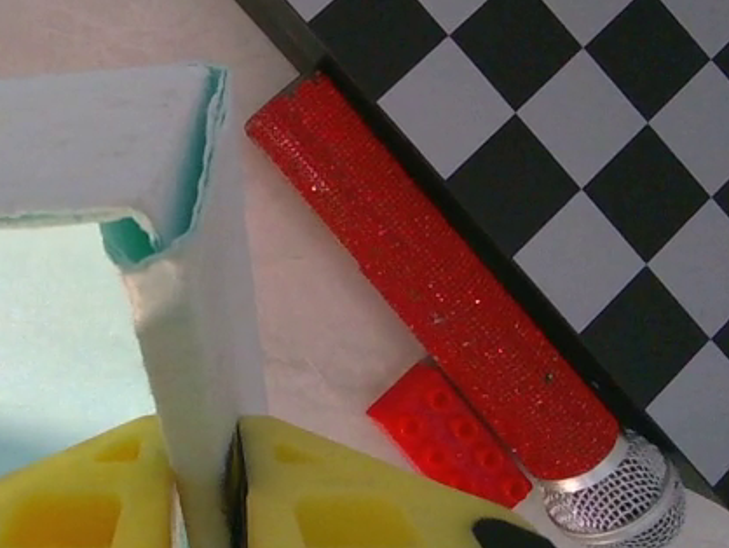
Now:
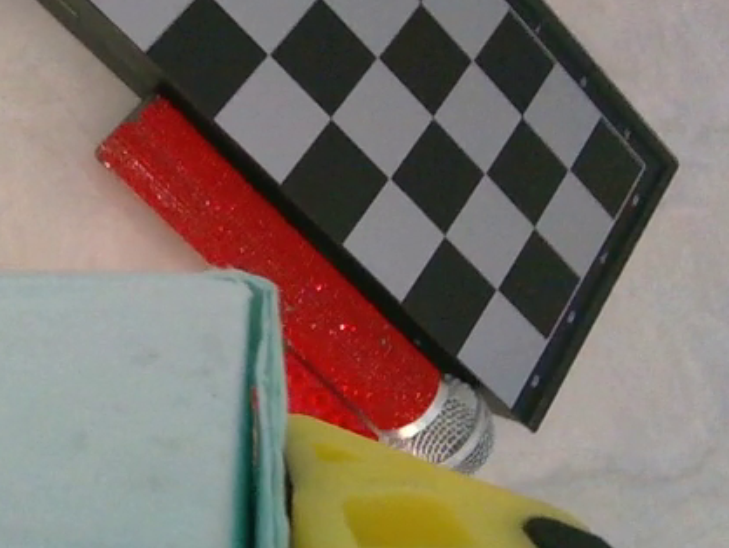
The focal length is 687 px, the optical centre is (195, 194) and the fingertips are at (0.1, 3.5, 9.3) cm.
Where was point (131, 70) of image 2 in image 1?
[293, 43]
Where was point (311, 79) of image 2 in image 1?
[496, 66]
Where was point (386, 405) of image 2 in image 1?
[545, 450]
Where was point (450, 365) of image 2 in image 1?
[636, 420]
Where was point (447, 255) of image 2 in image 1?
[646, 288]
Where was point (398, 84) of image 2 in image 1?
[606, 80]
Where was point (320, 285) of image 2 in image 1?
[479, 298]
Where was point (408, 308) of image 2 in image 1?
[588, 342]
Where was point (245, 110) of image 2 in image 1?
[413, 95]
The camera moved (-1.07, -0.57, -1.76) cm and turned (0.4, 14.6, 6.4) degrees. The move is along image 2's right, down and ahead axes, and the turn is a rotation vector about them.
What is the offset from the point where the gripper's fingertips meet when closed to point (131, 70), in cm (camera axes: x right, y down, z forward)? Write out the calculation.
Match in image 1: (293, 43)
Lens distortion: small
With the camera's turn undone = (293, 43) rotated by (-0.4, -14.6, -6.4) degrees = (100, 48)
Shift in x = 100 - 131 = -31 px
Pixels from centre = 100 - 195 = -95 px
Depth = (focal length · move right - pixels from centre · move ahead) / shift = (687 · (-1.07) - (-95) · (-1.76)) / (-31) = (-735.09 - 167.2) / (-31) = -902.29 / (-31) = 29.1 cm
Right of the camera = (x - centre x) · depth / focal length = (131 - 195) · 29.1 / 687 = -2.7 cm
Down from the camera = (y - centre y) · depth / focal length = (70 - 194) · 29.1 / 687 = -5.3 cm
From the fingertips = (right, down, depth) - fingertips = (-2.7, -5.3, 29.1) - (0.1, 3.5, 9.3) = (-2.8, -8.8, 19.8) cm
Would the fingertips close on that exact spot? no
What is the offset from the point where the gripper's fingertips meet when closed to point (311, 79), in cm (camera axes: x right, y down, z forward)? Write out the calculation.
Match in image 1: (496, 66)
Lens distortion: small, but the parallax is too slight for a reliable depth
Depth ≈ 30.2 cm
Right of the camera = (x - centre x) · depth / focal length = (311 - 195) · 30.2 / 687 = 5.1 cm
Down from the camera = (y - centre y) · depth / focal length = (79 - 194) · 30.2 / 687 = -5.1 cm
From the fingertips = (right, down, depth) - fingertips = (5.1, -5.1, 30.2) - (0.1, 3.5, 9.3) = (5.0, -8.6, 20.9) cm
Would the fingertips close on that exact spot? no
